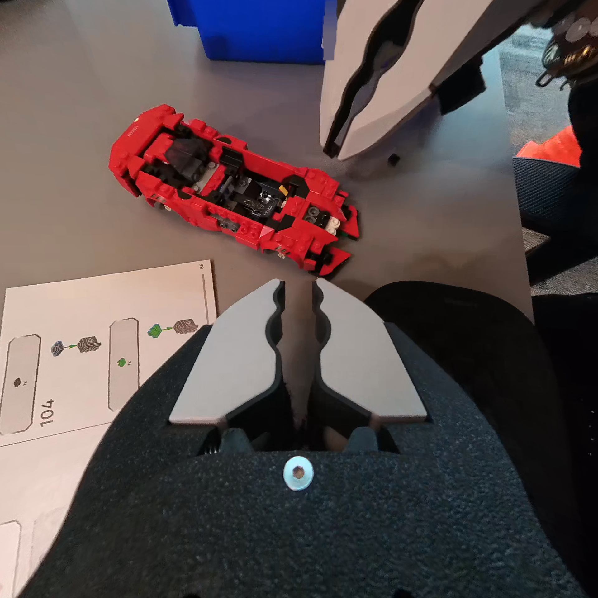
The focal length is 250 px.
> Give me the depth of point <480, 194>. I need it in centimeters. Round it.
21 centimeters
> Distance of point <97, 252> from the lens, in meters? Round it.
0.17 meters
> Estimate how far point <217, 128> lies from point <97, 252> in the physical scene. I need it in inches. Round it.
6 inches
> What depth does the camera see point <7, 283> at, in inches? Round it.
6 inches
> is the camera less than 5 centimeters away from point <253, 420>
no
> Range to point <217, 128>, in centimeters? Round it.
22 centimeters
